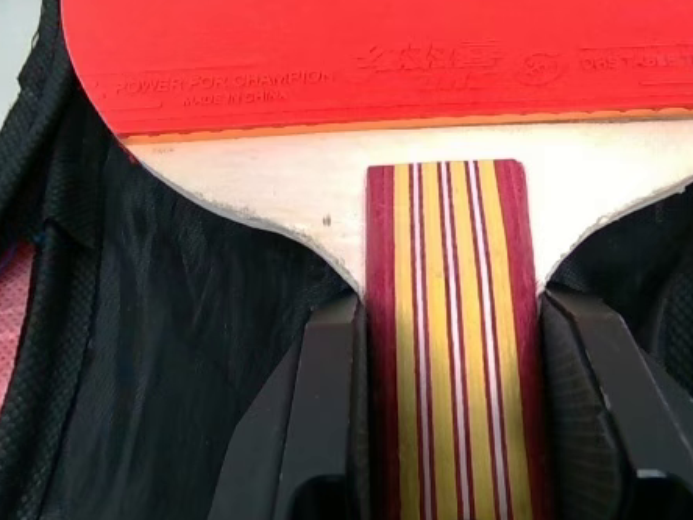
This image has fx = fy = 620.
Which one is less deep in the scene, the spot at (453,439) or the spot at (49,361)?
spot at (453,439)
Which one is less deep in the scene, the spot at (341,339) or the spot at (30,327)?
spot at (341,339)
Which one is less deep in the scene, the spot at (464,2) or the spot at (322,453)?
spot at (322,453)
What is the depth value of the spot at (17,319), in inches? Leave out the unit.
5
Please give distance of the spot at (30,327) from the spot at (464,2). Measure in inches. Leave out the unit.
4
